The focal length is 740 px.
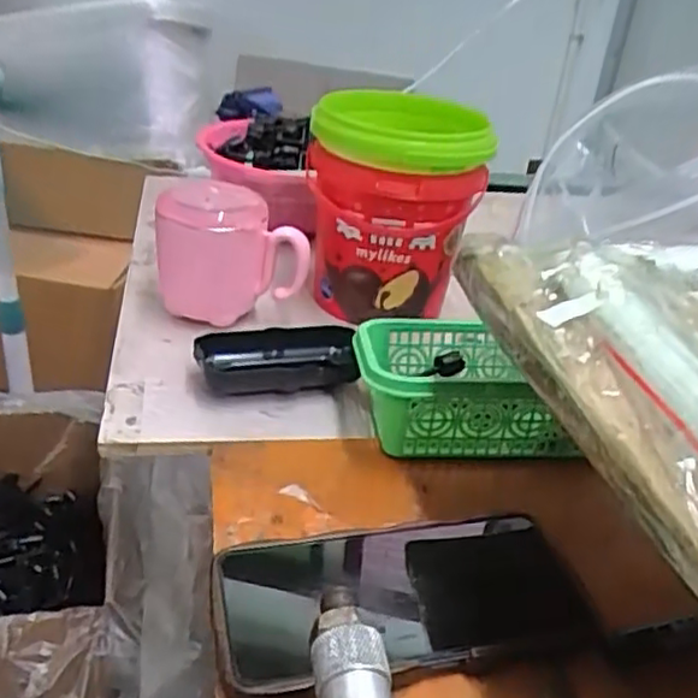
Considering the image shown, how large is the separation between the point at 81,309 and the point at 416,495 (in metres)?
1.29

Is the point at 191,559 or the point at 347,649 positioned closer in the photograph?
the point at 347,649

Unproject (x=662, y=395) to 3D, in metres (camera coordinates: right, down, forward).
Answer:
(0.104, 0.015, 0.245)

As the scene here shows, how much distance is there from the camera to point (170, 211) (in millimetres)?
504

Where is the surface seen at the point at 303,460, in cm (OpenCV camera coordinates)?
(-2.6, 6.5, 43.0)

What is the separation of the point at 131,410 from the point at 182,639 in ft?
0.93

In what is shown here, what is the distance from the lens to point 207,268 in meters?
0.53

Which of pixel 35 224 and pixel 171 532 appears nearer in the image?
pixel 171 532

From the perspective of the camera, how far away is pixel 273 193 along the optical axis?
664 mm

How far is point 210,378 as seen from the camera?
1.593 ft

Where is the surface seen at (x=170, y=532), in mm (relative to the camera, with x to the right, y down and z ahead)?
(-181, 186, 750)

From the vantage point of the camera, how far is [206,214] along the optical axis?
51.0 centimetres

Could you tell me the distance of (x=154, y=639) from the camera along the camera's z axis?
0.66 metres

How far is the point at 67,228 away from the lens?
5.016 ft

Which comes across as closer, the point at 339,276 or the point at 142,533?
the point at 339,276

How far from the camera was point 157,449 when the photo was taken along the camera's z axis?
0.44 meters

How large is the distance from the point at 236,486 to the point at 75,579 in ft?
1.76

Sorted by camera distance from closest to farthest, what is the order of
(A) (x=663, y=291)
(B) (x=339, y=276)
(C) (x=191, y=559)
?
(A) (x=663, y=291)
(B) (x=339, y=276)
(C) (x=191, y=559)

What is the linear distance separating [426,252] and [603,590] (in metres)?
0.27

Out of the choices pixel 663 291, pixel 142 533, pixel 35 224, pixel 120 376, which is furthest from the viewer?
pixel 35 224

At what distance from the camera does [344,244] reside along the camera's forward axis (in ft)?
1.79

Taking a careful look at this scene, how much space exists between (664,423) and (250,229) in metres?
0.34

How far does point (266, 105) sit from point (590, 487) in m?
0.62
